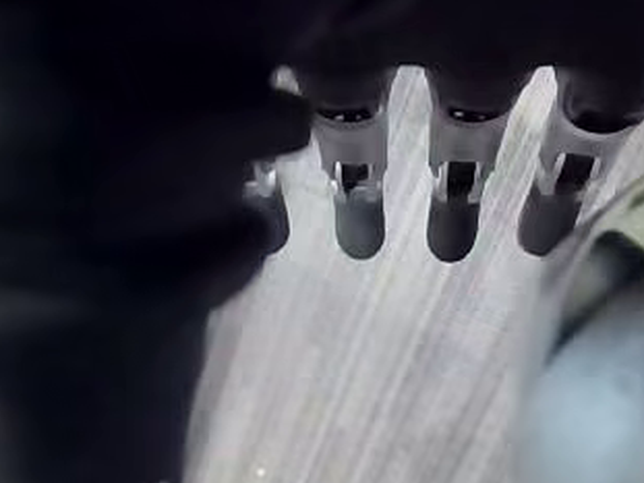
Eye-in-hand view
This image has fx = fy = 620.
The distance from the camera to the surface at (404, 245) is 26 in.
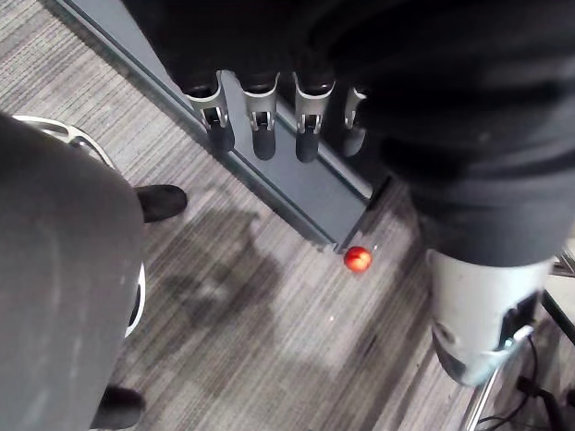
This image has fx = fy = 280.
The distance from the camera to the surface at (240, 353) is 23 in.
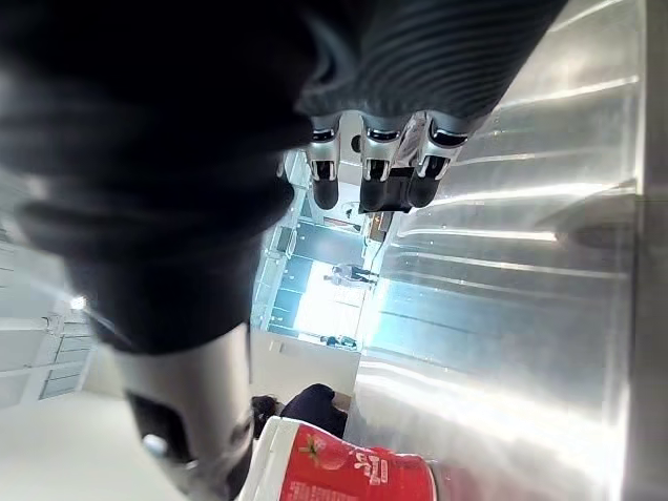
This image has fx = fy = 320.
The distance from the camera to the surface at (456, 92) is 3 in.
